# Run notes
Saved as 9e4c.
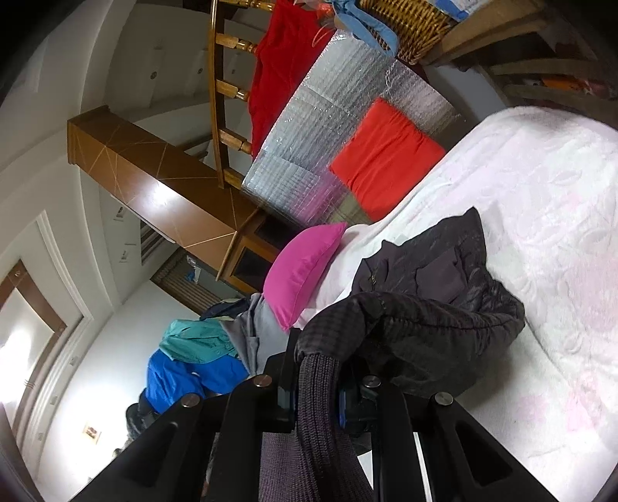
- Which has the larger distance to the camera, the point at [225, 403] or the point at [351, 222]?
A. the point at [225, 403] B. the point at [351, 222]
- B
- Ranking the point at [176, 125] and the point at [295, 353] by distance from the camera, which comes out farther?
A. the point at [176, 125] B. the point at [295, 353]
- A
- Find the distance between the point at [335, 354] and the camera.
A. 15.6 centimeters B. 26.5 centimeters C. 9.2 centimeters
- C
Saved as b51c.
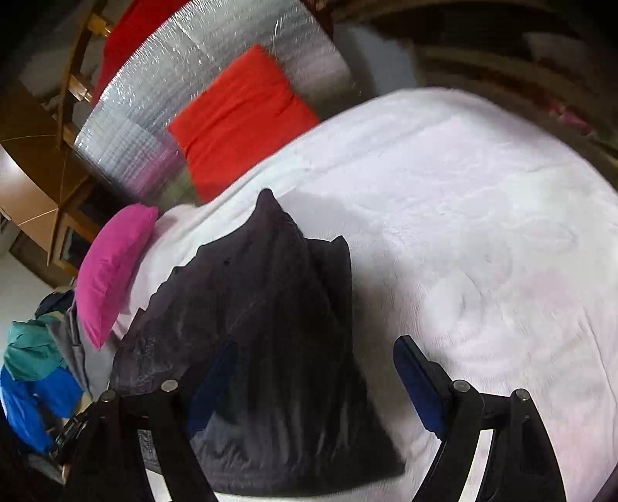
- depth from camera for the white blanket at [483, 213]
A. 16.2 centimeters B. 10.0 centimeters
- A
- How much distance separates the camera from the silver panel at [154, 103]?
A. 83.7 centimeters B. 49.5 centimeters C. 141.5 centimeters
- B
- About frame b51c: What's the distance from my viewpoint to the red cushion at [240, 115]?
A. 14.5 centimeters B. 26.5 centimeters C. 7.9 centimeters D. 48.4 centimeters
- D
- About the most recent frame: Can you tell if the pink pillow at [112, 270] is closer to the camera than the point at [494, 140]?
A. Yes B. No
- B
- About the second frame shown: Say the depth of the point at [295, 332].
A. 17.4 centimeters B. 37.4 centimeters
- A
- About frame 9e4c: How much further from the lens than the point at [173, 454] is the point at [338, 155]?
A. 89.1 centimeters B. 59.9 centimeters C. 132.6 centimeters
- A
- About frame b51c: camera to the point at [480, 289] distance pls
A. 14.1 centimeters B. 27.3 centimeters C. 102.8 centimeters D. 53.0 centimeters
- A
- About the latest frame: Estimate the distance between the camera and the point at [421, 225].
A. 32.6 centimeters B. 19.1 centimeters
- B
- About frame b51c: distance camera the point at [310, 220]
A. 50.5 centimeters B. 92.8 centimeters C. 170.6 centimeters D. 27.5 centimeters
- D
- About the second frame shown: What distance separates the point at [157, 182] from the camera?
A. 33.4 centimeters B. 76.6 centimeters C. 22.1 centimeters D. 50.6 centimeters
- B
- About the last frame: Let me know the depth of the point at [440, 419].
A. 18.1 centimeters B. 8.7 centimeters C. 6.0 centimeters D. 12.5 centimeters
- C
